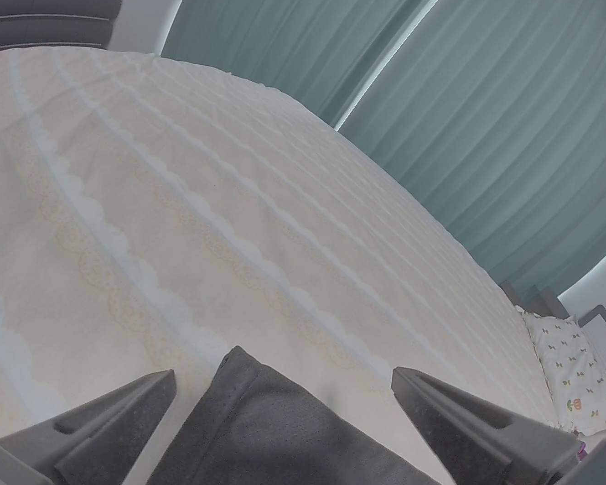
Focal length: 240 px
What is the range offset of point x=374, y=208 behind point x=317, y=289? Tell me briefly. Roughly 0.263 metres.
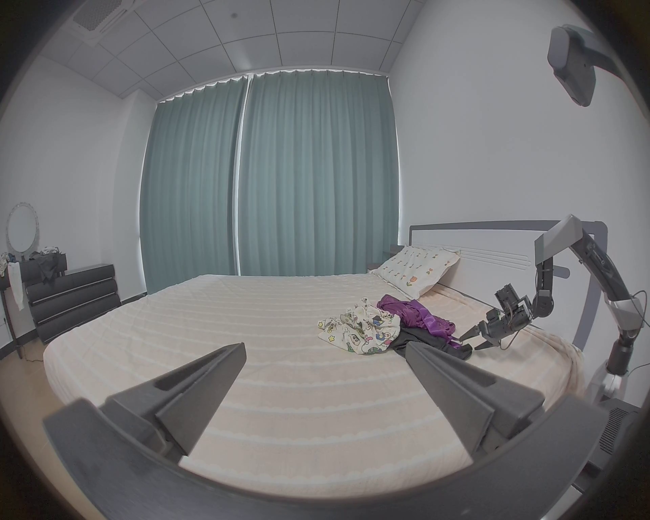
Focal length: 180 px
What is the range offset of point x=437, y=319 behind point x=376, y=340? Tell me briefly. Roughly 0.078 metres.
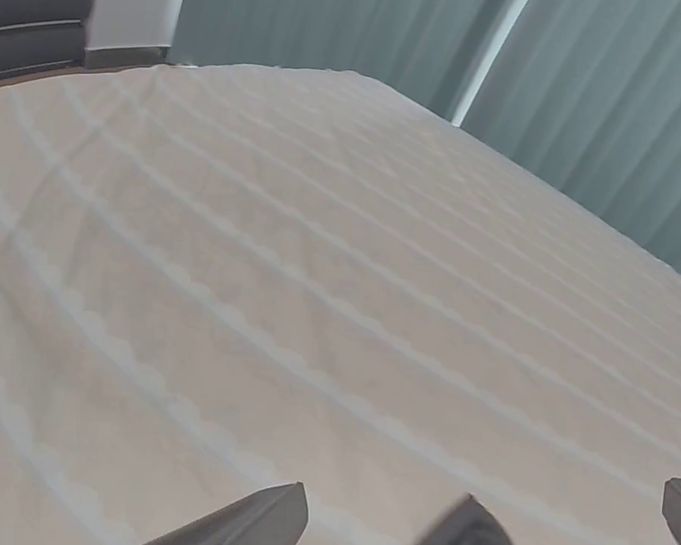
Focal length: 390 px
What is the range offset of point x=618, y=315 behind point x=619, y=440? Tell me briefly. Roughly 0.208 metres.
